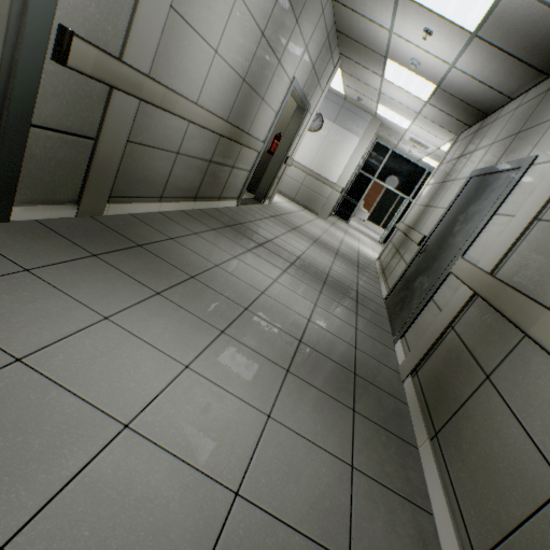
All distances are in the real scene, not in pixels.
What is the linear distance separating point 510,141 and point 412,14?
199 centimetres

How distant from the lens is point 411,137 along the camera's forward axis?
392 inches

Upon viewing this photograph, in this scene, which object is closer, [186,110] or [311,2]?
[186,110]

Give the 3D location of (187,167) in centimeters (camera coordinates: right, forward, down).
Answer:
(-96, 398, -118)

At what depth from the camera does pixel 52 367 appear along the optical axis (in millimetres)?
1409

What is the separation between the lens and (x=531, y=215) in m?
2.49

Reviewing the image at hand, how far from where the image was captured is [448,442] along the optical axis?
6.27ft

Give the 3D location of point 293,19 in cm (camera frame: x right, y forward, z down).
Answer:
(24, 449, -312)

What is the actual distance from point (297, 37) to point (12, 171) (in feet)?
13.9

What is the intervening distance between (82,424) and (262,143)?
5166mm

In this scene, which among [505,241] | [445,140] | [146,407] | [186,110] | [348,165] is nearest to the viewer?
[146,407]

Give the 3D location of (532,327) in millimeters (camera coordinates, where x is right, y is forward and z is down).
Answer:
(1351, 1740, 281)

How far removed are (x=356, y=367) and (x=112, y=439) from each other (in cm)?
198

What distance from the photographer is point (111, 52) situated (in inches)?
92.3

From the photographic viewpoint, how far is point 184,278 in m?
2.71

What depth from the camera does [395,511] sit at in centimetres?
155

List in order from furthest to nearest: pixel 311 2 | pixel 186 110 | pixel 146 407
pixel 311 2 → pixel 186 110 → pixel 146 407

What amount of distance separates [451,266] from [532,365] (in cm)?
192

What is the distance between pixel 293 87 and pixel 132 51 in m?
3.76

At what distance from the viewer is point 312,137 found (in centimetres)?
1100

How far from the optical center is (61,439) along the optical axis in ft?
3.81

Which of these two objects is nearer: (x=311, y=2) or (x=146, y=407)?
(x=146, y=407)

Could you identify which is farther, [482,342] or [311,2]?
[311,2]
